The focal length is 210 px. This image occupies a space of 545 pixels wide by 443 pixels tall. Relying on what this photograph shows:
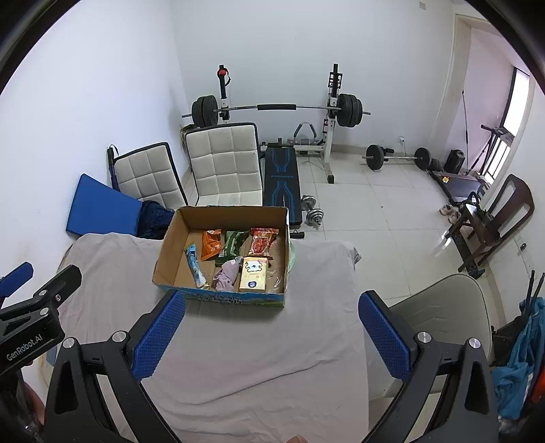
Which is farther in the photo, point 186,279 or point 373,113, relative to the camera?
point 373,113

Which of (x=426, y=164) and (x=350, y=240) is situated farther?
(x=426, y=164)

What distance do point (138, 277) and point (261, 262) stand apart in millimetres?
404

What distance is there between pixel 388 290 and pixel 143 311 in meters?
1.375

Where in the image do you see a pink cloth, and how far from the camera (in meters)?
(228, 274), 0.535 meters

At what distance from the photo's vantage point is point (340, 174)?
197.8 cm

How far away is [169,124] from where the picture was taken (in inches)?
59.66

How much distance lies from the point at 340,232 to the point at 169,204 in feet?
3.955

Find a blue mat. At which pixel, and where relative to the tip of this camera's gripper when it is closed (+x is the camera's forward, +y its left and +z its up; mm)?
(102,208), offset (664, 820, 143)

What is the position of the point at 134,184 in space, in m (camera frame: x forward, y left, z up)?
(1.011, 0.772, 0.259)

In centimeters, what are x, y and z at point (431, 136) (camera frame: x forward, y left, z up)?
(188.6, -205.8, 118.4)

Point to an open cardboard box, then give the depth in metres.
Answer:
[169,244], 0.548 metres

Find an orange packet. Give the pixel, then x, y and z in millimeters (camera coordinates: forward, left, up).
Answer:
(209, 244), at (596, 173, -42)

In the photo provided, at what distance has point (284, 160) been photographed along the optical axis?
1.802 m

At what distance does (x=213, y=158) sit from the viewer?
107.7 centimetres

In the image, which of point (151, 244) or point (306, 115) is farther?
point (306, 115)

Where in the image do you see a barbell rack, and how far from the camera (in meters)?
[275, 108], 1.552 meters

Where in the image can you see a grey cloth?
(255, 341)

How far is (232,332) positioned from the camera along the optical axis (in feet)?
1.576

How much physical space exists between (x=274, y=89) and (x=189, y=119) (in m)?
0.923

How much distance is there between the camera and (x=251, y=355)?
17.34 inches

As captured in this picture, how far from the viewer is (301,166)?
206.6 centimetres

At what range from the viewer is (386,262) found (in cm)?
134.7
